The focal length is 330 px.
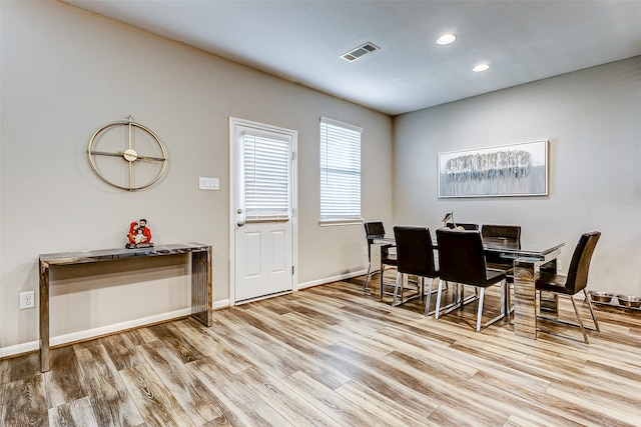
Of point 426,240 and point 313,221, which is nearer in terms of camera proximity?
point 426,240

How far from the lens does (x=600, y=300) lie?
3709 mm

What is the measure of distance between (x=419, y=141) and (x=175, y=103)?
12.4 ft

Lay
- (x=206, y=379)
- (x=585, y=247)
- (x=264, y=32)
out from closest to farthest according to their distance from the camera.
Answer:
1. (x=206, y=379)
2. (x=585, y=247)
3. (x=264, y=32)

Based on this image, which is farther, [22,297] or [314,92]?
[314,92]

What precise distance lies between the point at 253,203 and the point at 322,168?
1.26m

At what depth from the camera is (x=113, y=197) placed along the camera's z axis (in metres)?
2.86

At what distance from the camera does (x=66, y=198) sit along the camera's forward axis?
264cm

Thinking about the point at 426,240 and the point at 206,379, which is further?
the point at 426,240

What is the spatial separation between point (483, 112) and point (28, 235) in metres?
5.30

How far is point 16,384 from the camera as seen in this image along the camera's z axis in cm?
205

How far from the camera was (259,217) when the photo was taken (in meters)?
3.85

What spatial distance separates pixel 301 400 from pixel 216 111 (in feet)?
9.46

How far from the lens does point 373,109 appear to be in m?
5.40

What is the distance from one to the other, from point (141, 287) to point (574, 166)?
495 cm

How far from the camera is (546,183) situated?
4.11 m

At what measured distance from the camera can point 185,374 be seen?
218 centimetres

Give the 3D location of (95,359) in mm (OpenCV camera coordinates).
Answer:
(-1635, 1064, 2383)

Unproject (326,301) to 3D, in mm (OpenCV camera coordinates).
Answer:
(65, 1034, 3844)

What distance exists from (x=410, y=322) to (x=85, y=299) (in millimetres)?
2866

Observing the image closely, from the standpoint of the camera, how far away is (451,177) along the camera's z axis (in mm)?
4996

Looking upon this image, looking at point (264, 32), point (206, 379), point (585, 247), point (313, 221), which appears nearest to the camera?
point (206, 379)

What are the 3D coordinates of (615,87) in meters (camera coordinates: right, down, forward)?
(3.31, -1.41, 3.67)
